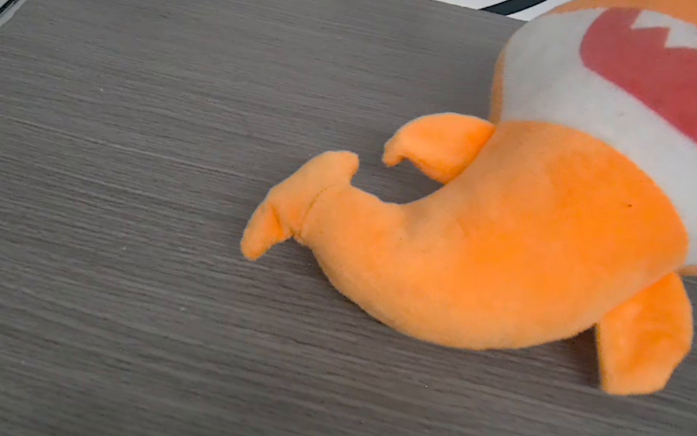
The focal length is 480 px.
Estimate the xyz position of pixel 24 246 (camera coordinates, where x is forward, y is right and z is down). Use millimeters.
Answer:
(181, -137, 11)

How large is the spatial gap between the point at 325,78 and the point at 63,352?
22.2cm

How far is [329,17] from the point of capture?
1.212 feet

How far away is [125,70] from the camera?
0.906 feet

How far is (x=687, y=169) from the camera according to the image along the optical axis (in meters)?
0.184

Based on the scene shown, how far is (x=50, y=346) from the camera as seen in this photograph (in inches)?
6.22

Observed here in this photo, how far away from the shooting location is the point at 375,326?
0.203 metres

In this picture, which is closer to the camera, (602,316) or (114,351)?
(114,351)

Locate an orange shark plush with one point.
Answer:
(542, 204)

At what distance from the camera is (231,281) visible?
198 mm

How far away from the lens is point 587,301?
186mm

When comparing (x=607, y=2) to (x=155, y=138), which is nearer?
(x=607, y=2)

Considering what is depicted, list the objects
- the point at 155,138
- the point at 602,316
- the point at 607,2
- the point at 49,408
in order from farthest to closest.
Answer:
the point at 155,138, the point at 607,2, the point at 602,316, the point at 49,408

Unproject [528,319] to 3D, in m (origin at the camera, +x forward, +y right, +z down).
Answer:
(0.181, 0.058, 0.033)

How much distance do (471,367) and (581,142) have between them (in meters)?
0.086

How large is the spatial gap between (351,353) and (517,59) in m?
0.130

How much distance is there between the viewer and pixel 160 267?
193 mm

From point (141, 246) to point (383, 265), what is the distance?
0.103 metres
